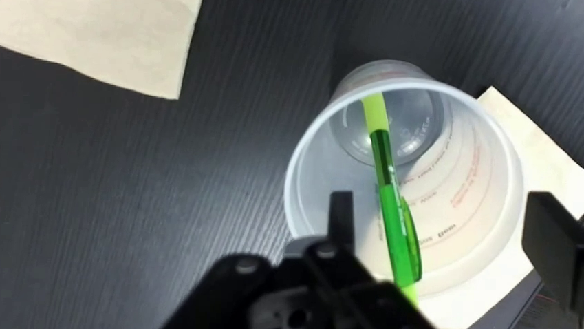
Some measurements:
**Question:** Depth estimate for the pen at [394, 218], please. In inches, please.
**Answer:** Roughly 8.8in.

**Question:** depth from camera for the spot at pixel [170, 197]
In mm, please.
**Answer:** Roughly 322mm.

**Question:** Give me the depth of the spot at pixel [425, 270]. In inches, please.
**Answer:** Roughly 9.1in.

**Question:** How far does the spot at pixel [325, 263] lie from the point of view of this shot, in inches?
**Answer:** Roughly 4.6in.

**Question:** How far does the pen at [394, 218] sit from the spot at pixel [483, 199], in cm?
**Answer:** Roughly 4.3cm.

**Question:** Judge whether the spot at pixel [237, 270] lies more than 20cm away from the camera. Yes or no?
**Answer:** No.

